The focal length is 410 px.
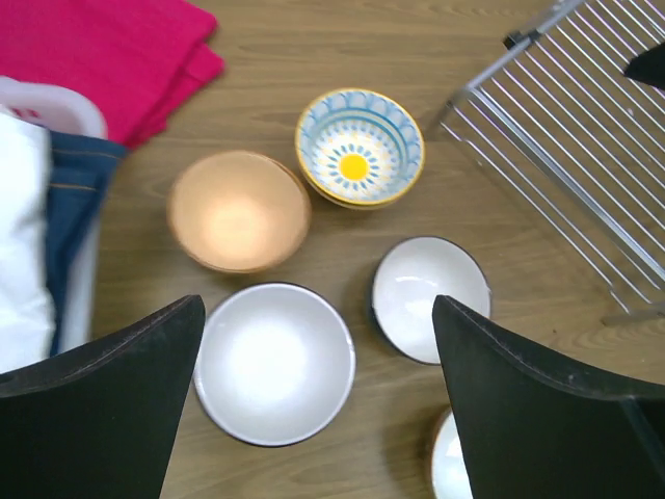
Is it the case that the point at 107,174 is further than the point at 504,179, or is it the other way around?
the point at 504,179

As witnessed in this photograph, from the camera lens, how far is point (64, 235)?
9.95 inches

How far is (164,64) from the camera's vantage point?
41.2 cm

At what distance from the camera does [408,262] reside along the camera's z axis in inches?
15.10

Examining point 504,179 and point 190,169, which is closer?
point 190,169

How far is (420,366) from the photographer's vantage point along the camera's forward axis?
1.309 ft

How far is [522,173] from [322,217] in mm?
257

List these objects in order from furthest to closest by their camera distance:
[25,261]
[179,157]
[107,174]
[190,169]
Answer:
[179,157] → [190,169] → [107,174] → [25,261]

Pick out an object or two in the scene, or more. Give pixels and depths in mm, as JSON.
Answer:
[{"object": "white round ceramic bowl", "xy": [272, 364], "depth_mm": 351}]

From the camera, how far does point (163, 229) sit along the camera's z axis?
38.7cm

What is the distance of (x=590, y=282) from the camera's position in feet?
1.534

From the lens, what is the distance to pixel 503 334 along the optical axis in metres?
0.103

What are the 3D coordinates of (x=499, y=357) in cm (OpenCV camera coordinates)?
(3.7, 2.3, 9.1)

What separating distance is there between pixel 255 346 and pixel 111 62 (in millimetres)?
314

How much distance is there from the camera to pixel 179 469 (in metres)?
0.334

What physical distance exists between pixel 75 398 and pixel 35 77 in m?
0.424

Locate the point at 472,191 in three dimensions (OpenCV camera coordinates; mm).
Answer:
(158, -72, 469)

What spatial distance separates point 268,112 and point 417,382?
322 millimetres
